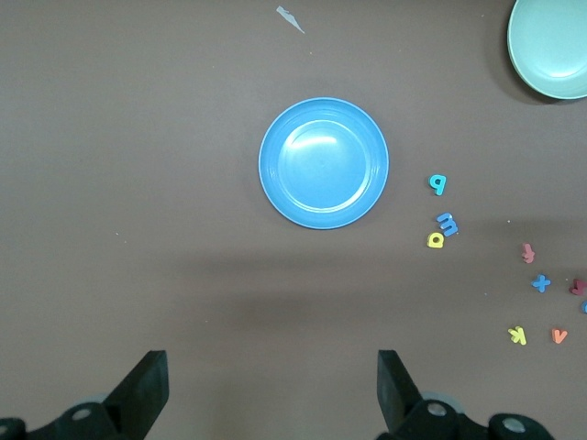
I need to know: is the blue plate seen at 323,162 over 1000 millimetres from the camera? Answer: no
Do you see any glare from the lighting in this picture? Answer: Yes, light reflects off the shiny surface of the plates.
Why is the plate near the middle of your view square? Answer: It's round, not square.
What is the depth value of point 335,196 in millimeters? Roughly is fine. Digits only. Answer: 561
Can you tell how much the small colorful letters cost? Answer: I can't tell their price from this photo.
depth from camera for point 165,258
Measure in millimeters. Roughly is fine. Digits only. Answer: 573
